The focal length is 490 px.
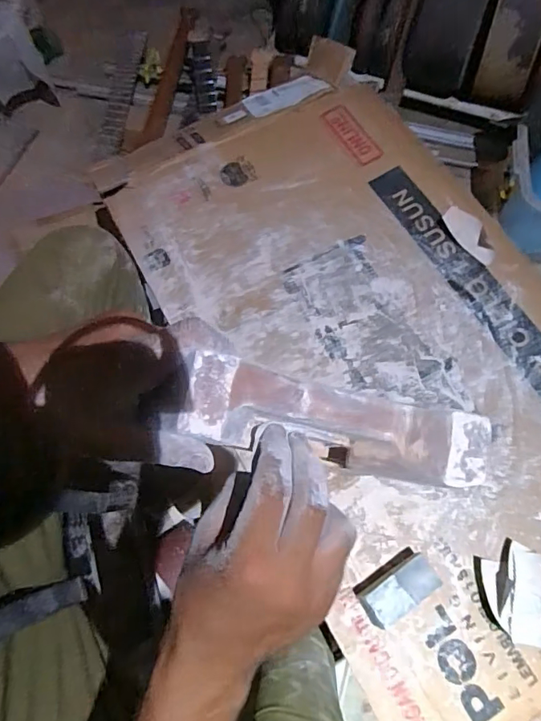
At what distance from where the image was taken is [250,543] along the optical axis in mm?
254

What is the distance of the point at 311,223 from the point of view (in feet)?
2.555

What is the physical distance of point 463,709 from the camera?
0.566m

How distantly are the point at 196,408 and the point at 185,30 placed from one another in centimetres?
137.6

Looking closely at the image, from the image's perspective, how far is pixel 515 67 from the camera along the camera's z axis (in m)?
1.194

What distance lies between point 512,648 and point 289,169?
2.420ft

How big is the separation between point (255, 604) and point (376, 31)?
4.685ft

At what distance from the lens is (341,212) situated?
78.4 centimetres

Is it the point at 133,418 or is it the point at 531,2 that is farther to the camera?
the point at 531,2

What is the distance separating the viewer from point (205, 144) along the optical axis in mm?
831

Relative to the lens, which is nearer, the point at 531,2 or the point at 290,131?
the point at 290,131

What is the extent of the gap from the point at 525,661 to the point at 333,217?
0.636m

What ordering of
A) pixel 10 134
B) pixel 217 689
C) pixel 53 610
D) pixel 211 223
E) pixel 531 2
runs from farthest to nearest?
pixel 10 134, pixel 531 2, pixel 211 223, pixel 53 610, pixel 217 689

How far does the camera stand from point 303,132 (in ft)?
2.751

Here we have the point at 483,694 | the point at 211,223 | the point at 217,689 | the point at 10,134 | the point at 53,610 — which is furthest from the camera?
the point at 10,134

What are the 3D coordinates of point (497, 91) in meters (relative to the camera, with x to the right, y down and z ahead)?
(0.587, -0.705, 1.258)

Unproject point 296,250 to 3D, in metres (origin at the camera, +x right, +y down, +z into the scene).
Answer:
(0.040, -0.178, 0.764)

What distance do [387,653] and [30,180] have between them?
1290mm

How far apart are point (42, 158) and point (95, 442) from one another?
4.111 ft

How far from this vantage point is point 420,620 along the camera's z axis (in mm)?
596

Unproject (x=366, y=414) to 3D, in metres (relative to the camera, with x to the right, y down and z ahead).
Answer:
(0.056, 0.031, 0.291)

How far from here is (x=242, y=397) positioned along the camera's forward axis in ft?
0.829

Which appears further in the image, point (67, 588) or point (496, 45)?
point (496, 45)
